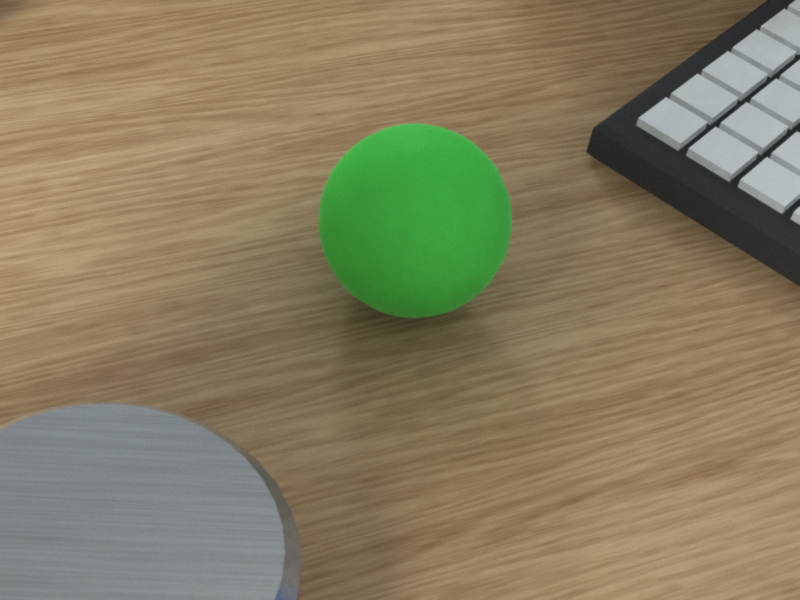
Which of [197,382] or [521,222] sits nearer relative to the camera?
[197,382]

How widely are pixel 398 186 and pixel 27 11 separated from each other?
6.91 inches

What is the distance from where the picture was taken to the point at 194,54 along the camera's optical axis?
19.93 inches

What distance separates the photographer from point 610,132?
1.596 ft

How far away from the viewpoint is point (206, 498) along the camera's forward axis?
1.118 feet

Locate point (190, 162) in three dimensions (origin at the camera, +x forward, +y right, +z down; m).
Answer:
(0.469, -0.063, -0.041)

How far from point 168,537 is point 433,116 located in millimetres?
210

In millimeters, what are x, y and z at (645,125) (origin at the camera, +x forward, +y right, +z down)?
(487, 77, -54)

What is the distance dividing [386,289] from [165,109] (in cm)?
11.8

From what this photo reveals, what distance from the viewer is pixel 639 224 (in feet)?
1.568

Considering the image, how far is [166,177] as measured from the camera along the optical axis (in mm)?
463

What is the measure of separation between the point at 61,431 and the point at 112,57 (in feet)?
0.610

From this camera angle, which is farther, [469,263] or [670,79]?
[670,79]

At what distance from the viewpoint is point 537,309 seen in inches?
17.56

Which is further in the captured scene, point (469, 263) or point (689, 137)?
point (689, 137)

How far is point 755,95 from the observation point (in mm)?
504

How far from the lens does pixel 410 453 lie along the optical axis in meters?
0.403

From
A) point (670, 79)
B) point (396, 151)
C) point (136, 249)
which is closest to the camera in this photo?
point (396, 151)

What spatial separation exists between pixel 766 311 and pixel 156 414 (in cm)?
19.4

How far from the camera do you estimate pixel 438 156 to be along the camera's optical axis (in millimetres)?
405

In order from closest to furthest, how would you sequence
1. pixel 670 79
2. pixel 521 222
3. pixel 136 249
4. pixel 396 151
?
pixel 396 151 < pixel 136 249 < pixel 521 222 < pixel 670 79

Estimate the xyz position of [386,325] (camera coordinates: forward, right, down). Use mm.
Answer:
(433, -4, 7)

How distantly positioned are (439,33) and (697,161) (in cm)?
10.6
